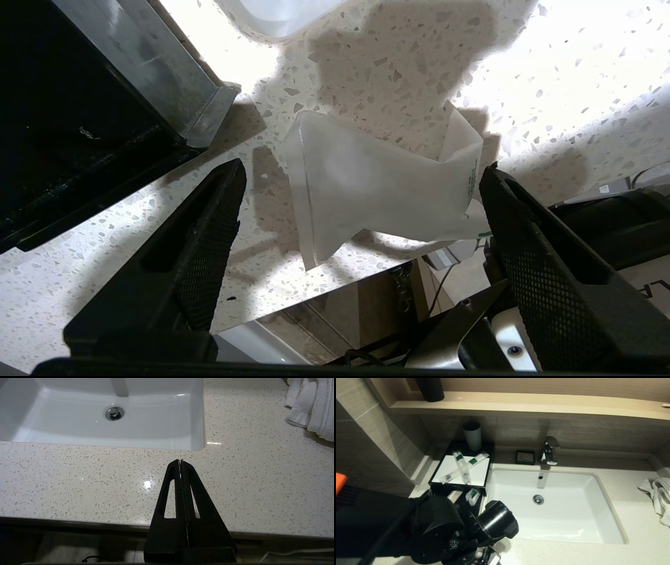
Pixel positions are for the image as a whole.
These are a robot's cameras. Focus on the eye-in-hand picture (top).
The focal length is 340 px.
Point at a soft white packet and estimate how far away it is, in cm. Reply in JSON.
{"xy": [376, 192], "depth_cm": 15.4}
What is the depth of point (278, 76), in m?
0.13
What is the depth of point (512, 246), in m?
0.10
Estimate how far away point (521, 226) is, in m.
0.10
